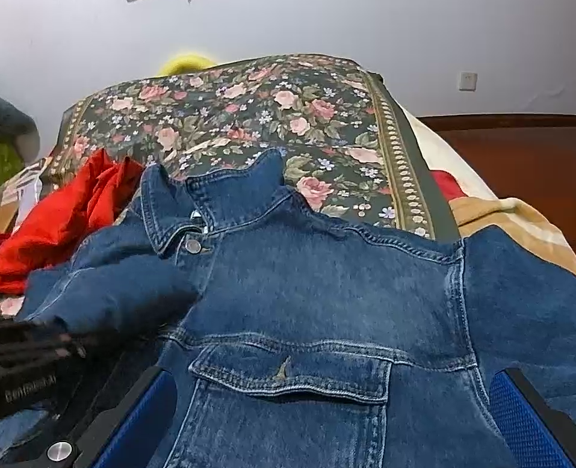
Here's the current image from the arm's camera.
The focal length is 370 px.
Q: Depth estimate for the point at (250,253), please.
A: 365 millimeters
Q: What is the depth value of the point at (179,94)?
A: 779 millimeters
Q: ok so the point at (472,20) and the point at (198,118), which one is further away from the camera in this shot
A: the point at (472,20)
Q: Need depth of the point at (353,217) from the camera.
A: 399 millimeters
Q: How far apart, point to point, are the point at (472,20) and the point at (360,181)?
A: 1450 millimeters
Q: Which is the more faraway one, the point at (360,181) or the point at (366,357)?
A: the point at (360,181)
